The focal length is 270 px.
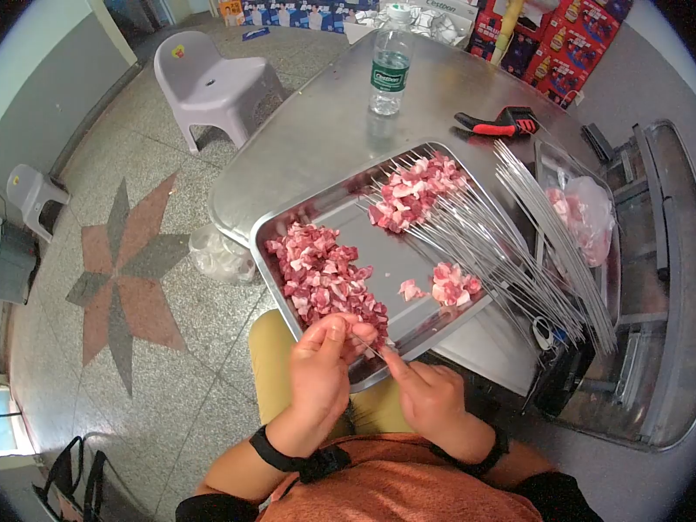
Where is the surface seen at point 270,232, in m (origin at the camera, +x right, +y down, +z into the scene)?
(-0.116, -0.043, 0.390)

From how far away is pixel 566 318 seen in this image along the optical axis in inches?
11.47

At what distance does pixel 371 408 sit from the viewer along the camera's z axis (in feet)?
1.289

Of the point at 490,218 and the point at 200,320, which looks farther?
the point at 200,320

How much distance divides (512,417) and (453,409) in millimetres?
211

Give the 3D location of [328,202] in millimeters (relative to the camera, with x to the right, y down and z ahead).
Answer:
(-30, -92, 418)

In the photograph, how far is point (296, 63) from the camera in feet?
4.209

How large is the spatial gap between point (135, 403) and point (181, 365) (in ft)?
1.275

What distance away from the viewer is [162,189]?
40.27 inches

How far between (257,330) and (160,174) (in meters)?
1.120

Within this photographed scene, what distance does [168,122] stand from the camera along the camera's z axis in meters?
1.143

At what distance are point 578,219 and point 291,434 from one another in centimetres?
52.0

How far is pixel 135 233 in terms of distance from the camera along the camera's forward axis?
0.941 m

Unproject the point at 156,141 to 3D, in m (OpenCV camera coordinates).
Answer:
(-1.077, -0.684, 1.111)

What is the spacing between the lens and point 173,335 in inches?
32.93

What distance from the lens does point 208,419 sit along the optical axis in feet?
2.560

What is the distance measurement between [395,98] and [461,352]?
481mm

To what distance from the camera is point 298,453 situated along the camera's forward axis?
0.721ft

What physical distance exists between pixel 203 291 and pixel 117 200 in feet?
2.857
